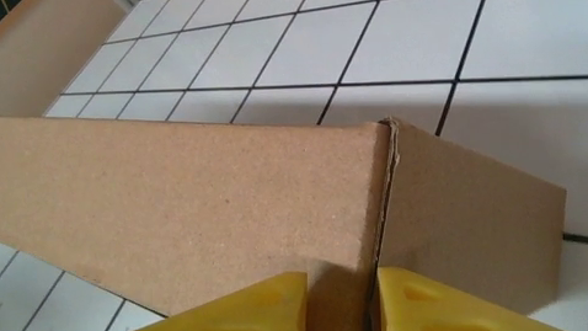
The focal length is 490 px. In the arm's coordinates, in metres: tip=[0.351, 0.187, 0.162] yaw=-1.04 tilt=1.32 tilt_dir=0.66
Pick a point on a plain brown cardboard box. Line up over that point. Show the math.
Plain brown cardboard box: pixel (169, 214)
Going straight down, the gripper lands at: (342, 297)
Error right in the image: about -0.047 m
Error up in the image: about 0.031 m
Image right, in the arm's axes = (cos(yaw), sin(yaw)) = (cos(-1.04), sin(-1.04)) = (0.506, -0.862)
Image up, in the arm's axes = (-sin(yaw), cos(yaw)) = (0.862, 0.506)
Move = error right * image right + error up * image up = -0.047 * (0.506, -0.862) + 0.031 * (0.862, 0.506) = (0.003, 0.056) m
Goal = tip + move = (0.351, 0.187) + (0.003, 0.056) = (0.354, 0.243) m
Distance to move = sqrt(0.003^2 + 0.056^2) = 0.056 m
Lined up before the move (within 0.02 m)? 0.056 >= 0.02, so no
